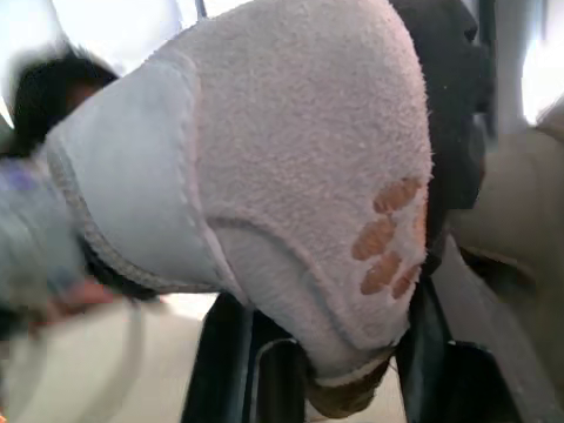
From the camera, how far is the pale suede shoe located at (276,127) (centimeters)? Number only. 5.6
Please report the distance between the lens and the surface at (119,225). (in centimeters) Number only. 6.6
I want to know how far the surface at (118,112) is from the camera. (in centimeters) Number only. 6.5
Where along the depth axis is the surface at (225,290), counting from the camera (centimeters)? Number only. 6.4
